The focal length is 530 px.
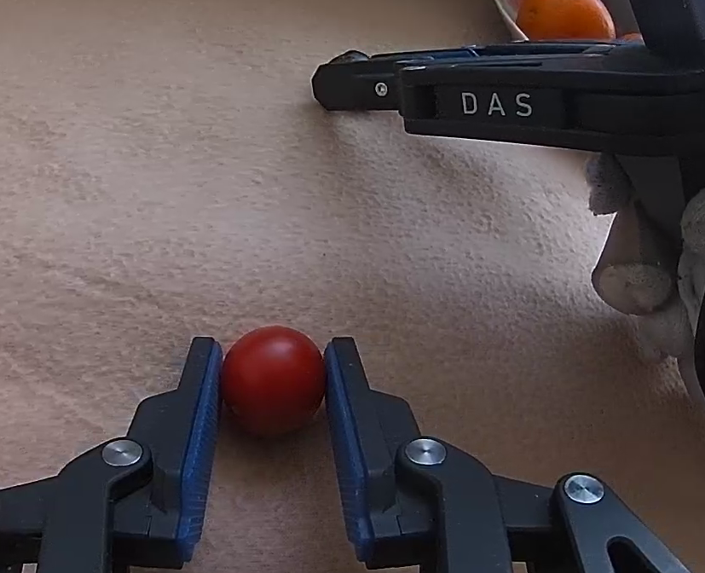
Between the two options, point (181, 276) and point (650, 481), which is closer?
point (181, 276)

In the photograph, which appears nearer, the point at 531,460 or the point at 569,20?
the point at 531,460

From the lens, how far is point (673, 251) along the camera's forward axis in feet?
0.491

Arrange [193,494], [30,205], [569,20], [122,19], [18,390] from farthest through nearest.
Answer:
1. [569,20]
2. [122,19]
3. [30,205]
4. [18,390]
5. [193,494]

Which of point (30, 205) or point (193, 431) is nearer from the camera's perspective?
point (193, 431)

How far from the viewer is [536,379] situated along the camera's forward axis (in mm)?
162

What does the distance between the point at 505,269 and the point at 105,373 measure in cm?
13.9

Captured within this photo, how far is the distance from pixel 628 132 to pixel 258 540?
124mm

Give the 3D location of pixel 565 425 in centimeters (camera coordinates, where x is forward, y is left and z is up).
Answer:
(15.6, -6.9, -4.6)

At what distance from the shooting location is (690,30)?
95 millimetres

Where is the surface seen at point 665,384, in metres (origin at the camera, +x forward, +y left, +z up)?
(0.188, -0.130, -0.044)

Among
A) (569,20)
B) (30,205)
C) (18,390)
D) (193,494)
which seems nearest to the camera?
(193,494)

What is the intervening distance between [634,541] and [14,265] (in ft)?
0.464

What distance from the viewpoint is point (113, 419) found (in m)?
0.105

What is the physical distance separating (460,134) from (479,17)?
23.8 cm

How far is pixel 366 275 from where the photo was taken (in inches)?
6.22

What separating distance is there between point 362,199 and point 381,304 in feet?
0.141

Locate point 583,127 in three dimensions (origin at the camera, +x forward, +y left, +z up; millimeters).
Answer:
(115, -57, 36)

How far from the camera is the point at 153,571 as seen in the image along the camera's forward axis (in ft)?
0.297

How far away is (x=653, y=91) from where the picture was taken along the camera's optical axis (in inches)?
3.98

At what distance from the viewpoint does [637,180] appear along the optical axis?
0.145m

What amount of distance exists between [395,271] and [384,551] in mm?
102

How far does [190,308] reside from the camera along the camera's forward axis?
12.8 cm
